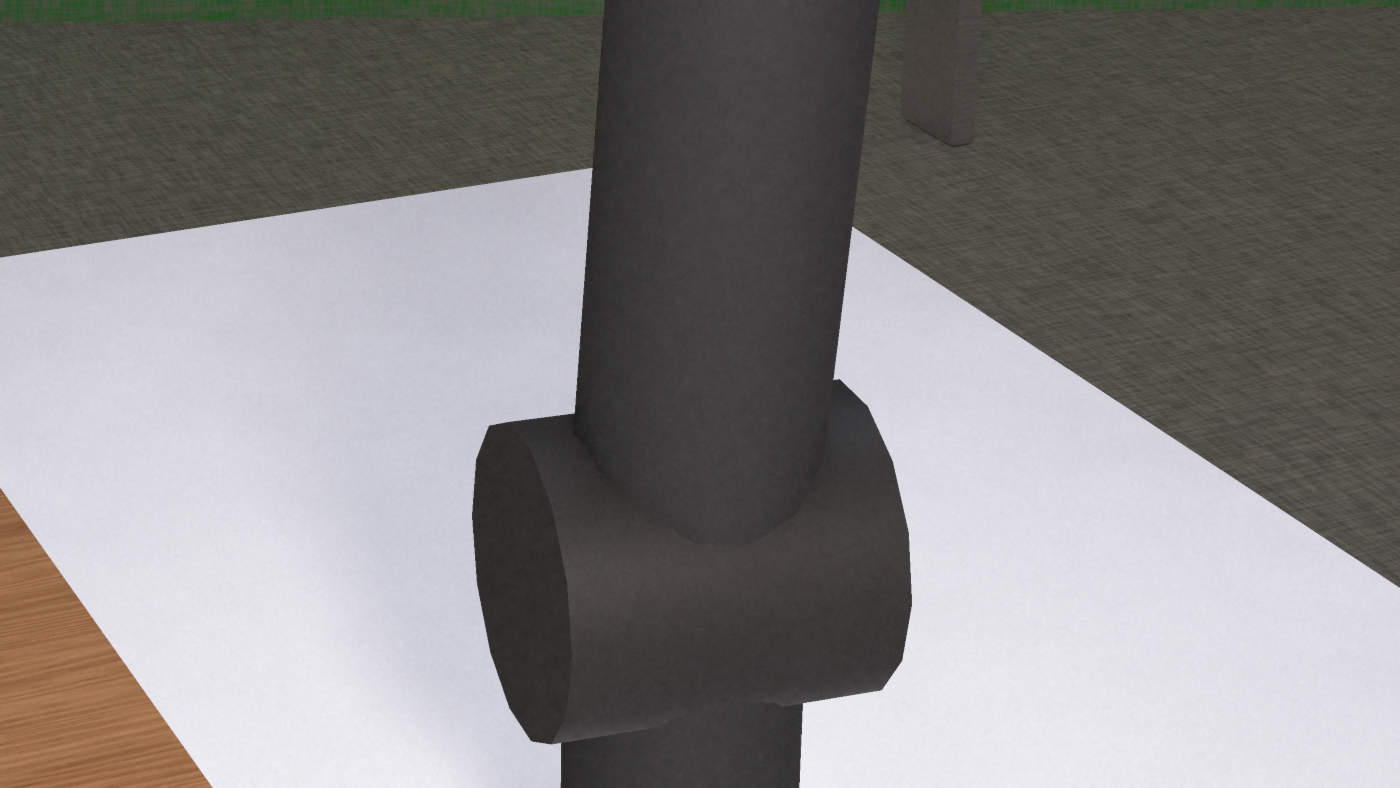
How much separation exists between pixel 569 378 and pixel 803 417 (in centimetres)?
43.5

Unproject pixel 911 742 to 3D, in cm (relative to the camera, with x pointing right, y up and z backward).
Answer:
(5.4, -9.0, -84.4)

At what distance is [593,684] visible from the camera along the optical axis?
0.627 meters

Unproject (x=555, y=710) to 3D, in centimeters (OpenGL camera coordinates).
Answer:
(-2.8, -6.1, -63.6)

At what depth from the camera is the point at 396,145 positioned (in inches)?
155.82

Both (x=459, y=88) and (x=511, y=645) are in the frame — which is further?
(x=459, y=88)

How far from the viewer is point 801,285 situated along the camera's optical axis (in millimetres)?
603

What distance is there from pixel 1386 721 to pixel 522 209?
1.441ft

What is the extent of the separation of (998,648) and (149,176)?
3052 millimetres

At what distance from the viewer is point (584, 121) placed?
405.5cm

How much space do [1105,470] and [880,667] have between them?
14.11 inches

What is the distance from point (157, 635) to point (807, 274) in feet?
1.118

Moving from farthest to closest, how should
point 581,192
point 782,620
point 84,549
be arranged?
point 581,192 → point 84,549 → point 782,620

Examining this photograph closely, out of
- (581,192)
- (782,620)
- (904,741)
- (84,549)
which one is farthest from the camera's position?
(581,192)

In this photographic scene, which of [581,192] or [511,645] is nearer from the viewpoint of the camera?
[511,645]

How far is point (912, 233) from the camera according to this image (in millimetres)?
3728

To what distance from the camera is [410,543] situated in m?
0.942

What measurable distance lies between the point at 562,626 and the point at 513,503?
0.033m

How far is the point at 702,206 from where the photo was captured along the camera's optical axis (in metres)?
0.589

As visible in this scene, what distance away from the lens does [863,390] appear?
1049mm

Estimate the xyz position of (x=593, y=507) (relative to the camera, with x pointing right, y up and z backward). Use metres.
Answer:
(-0.020, -0.022, -0.624)

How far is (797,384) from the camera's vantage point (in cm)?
61.6

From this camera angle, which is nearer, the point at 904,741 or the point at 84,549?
the point at 904,741
